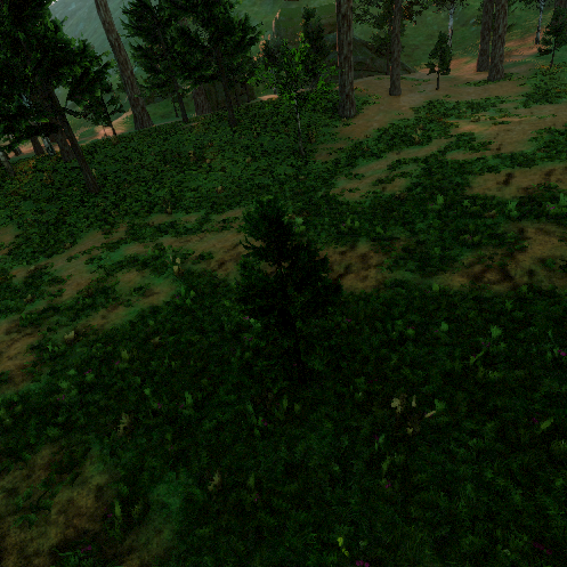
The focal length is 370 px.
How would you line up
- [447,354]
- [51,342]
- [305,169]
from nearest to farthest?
1. [447,354]
2. [51,342]
3. [305,169]

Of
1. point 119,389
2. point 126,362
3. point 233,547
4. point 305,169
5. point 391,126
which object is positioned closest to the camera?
point 233,547

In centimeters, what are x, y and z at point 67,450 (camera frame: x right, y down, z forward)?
(-407, 314, 641)

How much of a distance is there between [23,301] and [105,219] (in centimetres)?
734

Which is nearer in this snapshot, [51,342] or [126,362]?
[126,362]

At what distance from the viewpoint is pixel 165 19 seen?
27.5 m

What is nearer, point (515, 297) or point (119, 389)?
point (119, 389)

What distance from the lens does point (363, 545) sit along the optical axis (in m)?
4.44

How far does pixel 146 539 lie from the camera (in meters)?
4.84

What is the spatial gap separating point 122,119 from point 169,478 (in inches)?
1992

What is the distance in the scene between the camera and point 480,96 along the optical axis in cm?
2797

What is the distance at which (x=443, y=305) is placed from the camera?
8.35m

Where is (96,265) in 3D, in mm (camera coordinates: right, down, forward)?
(-7405, -700, 13867)

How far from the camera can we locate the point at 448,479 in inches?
198

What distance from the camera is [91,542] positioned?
4855 mm

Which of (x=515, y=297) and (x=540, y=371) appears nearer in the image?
(x=540, y=371)

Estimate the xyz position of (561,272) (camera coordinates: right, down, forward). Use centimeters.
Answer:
(627, -23, 887)

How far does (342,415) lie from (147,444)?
3.49m

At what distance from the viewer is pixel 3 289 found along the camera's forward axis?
1374cm

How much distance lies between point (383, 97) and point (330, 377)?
27.5 meters

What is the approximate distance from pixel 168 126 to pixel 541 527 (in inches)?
1362

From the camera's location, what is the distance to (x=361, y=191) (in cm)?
1597

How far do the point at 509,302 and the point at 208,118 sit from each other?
2819 cm
